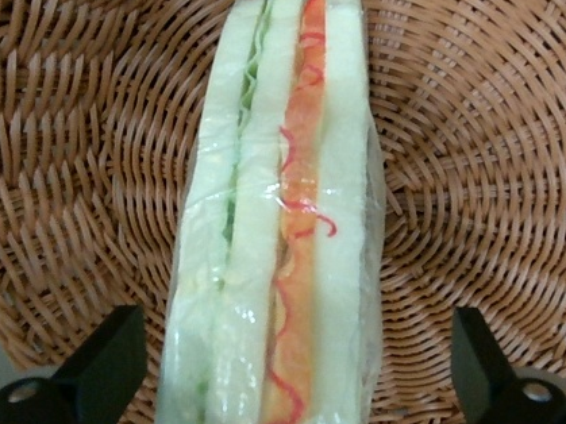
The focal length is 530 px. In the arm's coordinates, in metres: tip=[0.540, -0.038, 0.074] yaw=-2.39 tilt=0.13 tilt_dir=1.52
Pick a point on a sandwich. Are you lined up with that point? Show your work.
Sandwich: at (277, 249)
Where the gripper would land: (302, 315)
Gap right in the image ~ -0.001 m
Gap up in the image ~ 0.034 m
Image right, in the arm's axes = (cos(yaw), sin(yaw)) = (cos(-2.39), sin(-2.39)) = (-0.731, -0.683)
Image up, in the arm's axes = (-sin(yaw), cos(yaw)) = (0.683, -0.731)
Move = gap right * image right + gap up * image up = -0.001 * (-0.731, -0.683) + 0.034 * (0.683, -0.731) = (0.024, -0.024) m
New position = tip + move = (0.540, -0.038) + (0.024, -0.024) = (0.564, -0.062) m
Distance to move = sqrt(0.024**2 + (-0.024)**2) = 0.034 m
Lined up (within 0.02 m)? 0.034 >= 0.02, so no
